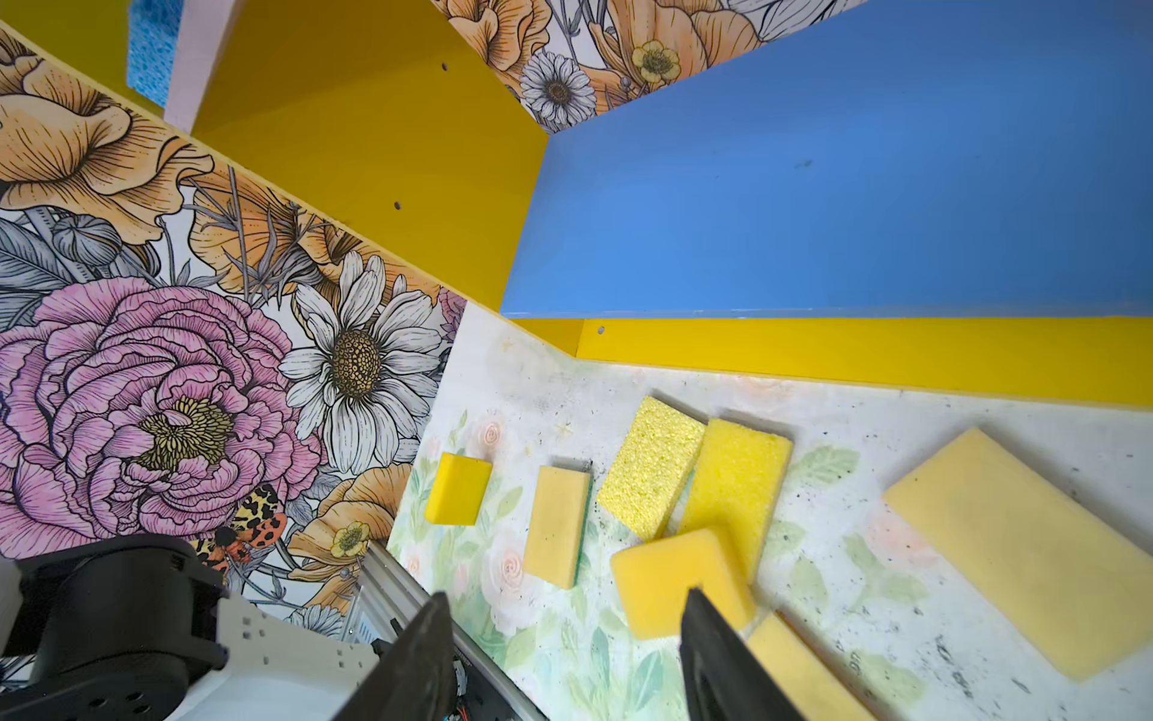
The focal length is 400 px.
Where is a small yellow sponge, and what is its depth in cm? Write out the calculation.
Pixel: (458, 497)
Edge pixels: (433, 484), (482, 499)
Size in pixels = sqrt((482 - 433)^2 + (499 - 484)^2) = 51 px
Actual size: about 7.2 cm
Distance = focal length * actual size / size in pixels = 400 * 7.2 / 51 = 56.5 cm
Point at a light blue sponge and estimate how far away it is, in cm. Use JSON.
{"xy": [149, 50], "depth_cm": 19.9}
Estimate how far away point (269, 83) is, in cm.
26.7
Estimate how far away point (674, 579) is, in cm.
33.8
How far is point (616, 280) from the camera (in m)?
0.331
